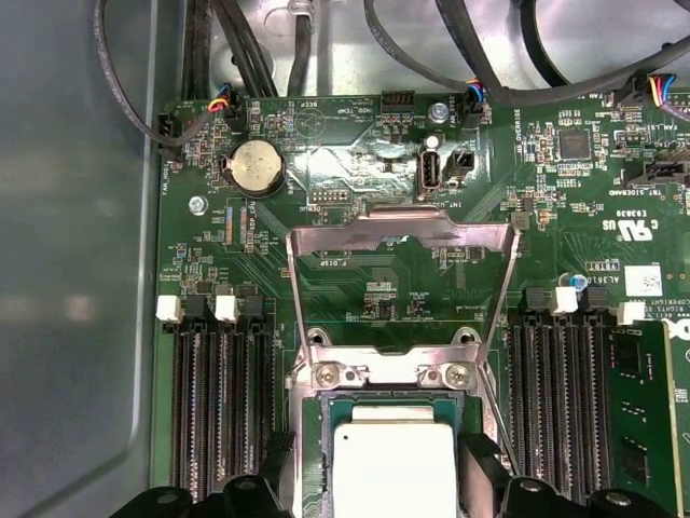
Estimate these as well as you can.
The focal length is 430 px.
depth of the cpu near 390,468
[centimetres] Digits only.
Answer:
14.7
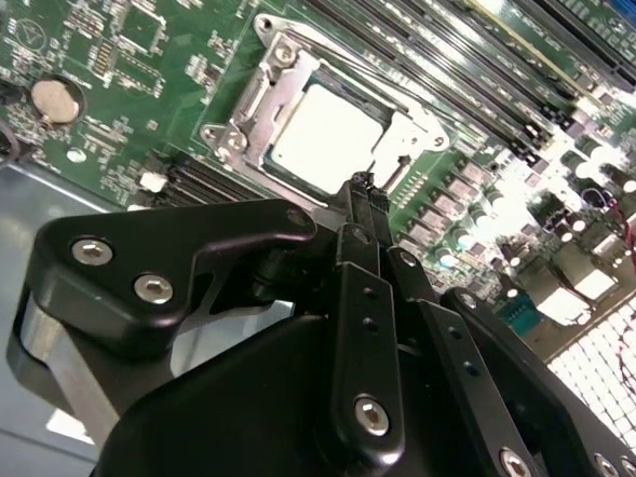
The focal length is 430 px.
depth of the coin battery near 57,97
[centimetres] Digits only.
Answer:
19.3
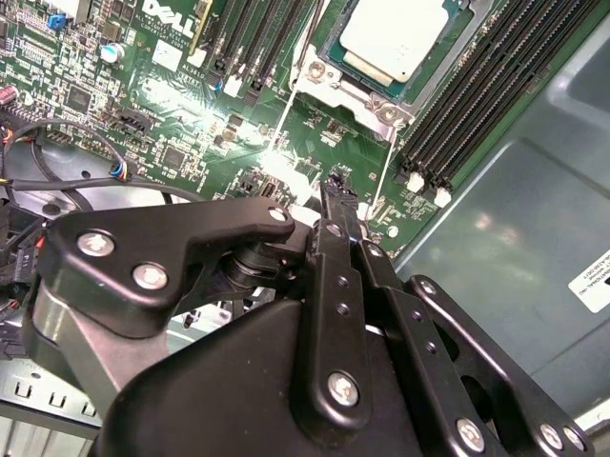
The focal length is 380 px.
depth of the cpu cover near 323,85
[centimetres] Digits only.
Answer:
19.8
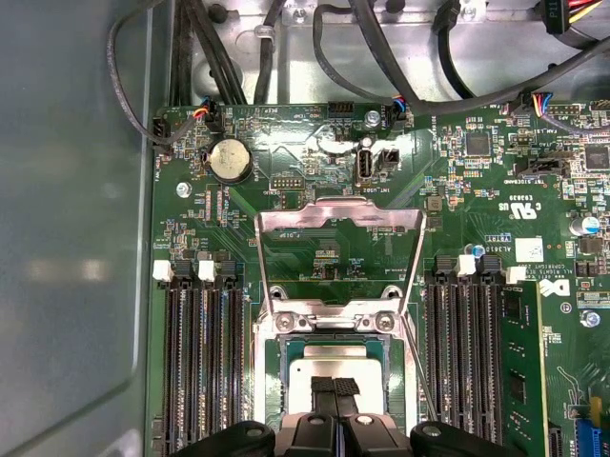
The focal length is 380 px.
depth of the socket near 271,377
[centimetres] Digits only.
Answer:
17.7
